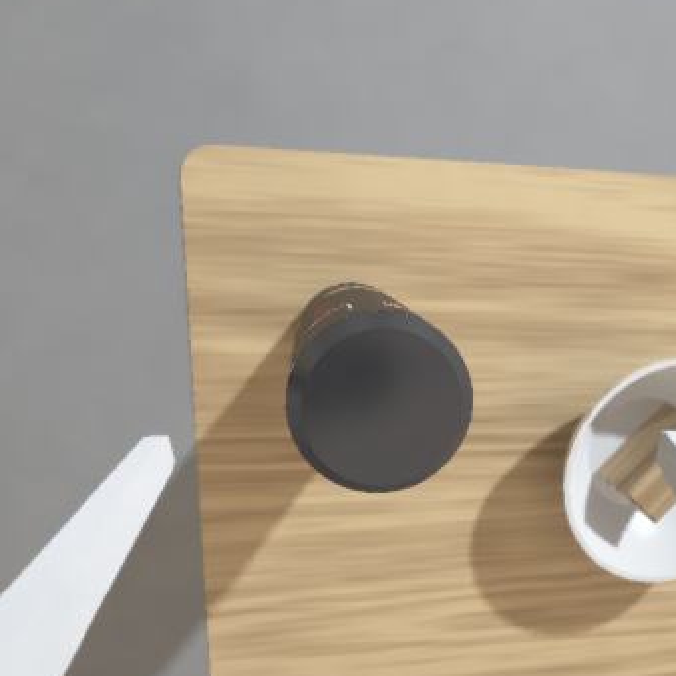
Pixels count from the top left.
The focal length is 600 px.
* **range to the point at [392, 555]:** 31.5 centimeters
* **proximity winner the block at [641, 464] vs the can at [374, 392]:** The can
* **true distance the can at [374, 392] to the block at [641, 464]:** 19.2 centimeters
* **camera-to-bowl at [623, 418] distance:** 30.5 centimeters
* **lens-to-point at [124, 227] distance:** 28.7 centimeters
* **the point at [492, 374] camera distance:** 30.3 centimeters
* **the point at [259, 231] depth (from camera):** 28.9 centimeters
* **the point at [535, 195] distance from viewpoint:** 29.1 centimeters
